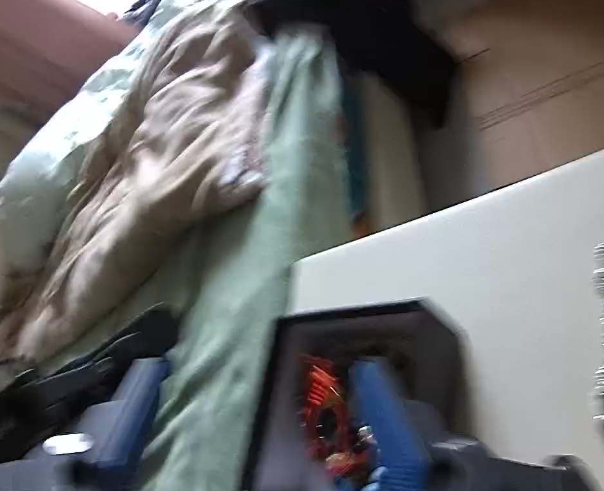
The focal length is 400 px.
1. If I'm looking through this camera, how far away is point (20, 130)? Tell me briefly.
Around 74.4 inches.
2. between point (510, 275) and point (29, 37) which is further from camera
Answer in a sentence.
Point (29, 37) is further.
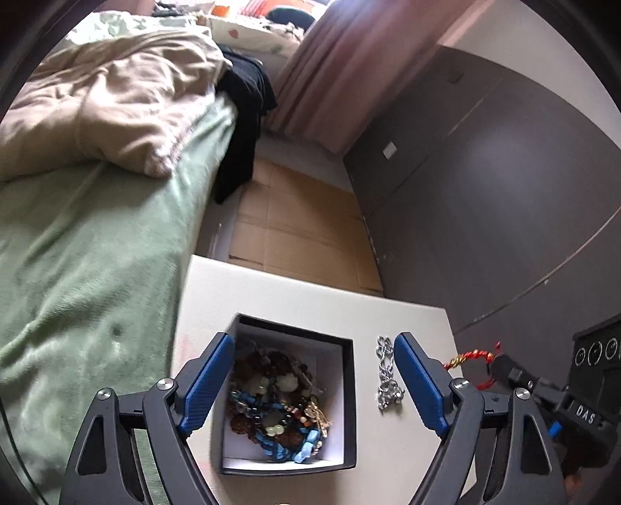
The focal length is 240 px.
3. If I'm looking through this camera, how far away is point (135, 114)? Tell me briefly.
Around 8.2 inches.
4. between point (473, 126) and point (337, 380) which is further from camera
Answer in a sentence.
Point (473, 126) is further.
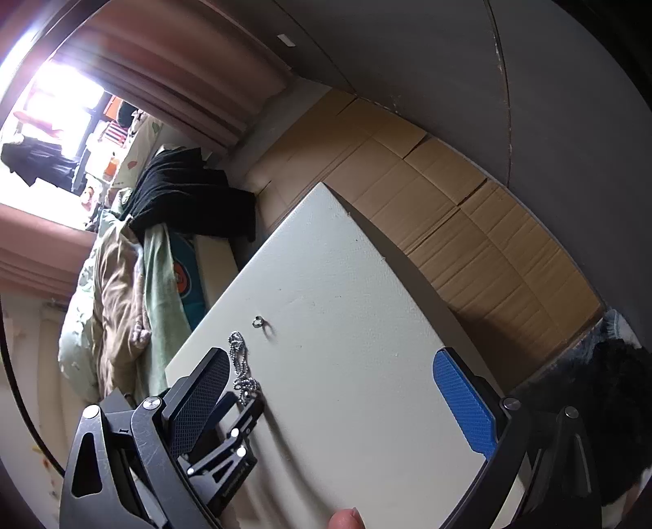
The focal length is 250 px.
5. If I'm looking through this camera, how far away is point (457, 146)? Tell me briefly.
Around 22.8 inches.
6. between point (470, 85) and point (204, 411) which is further from camera
Answer in a sentence.
Point (470, 85) is further.
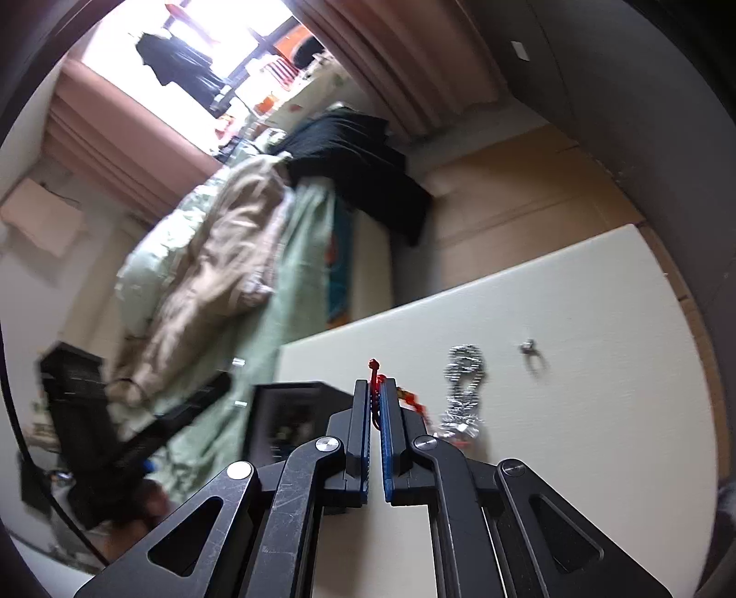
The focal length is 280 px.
7. If I'm looking through this camera, how far away is point (431, 348)? Tell me briefly.
Around 9.7 inches.
8. between point (212, 381) and point (149, 446) which is further from camera
Answer in a sentence.
Point (212, 381) is further.
